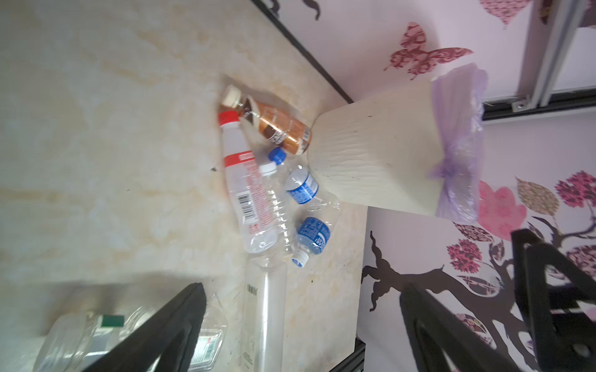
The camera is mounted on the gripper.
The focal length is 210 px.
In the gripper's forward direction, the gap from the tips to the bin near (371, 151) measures 11.4 in.
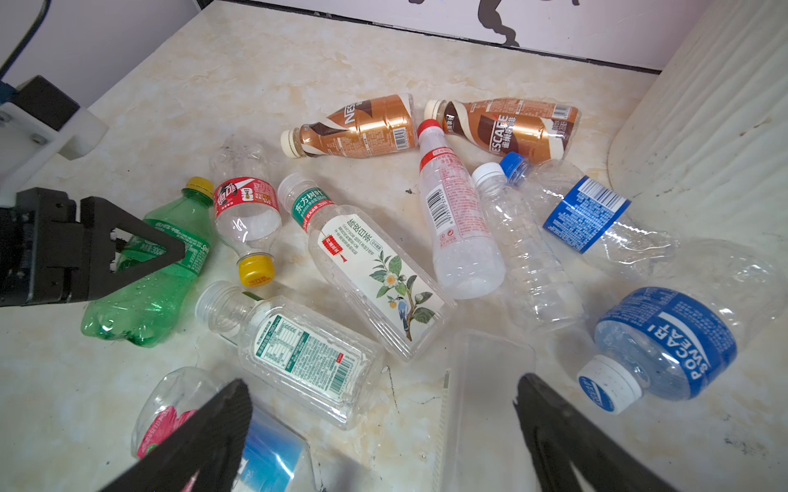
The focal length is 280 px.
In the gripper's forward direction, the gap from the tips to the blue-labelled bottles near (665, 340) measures 2.7 in.
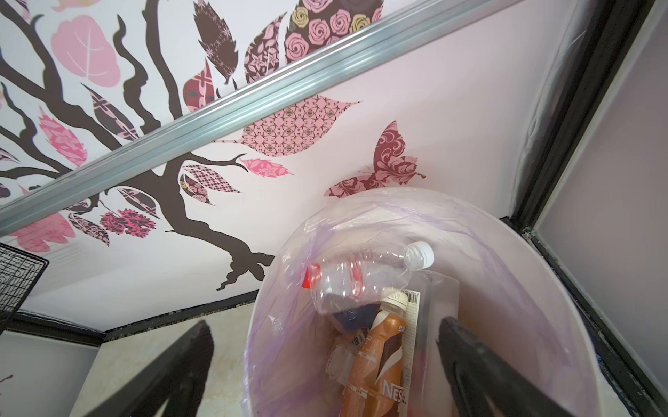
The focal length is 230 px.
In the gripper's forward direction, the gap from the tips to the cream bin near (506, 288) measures 3.8 in.
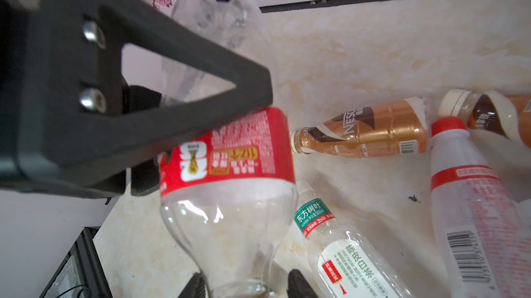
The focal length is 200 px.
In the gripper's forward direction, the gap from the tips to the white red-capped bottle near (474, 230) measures 2.2 in.
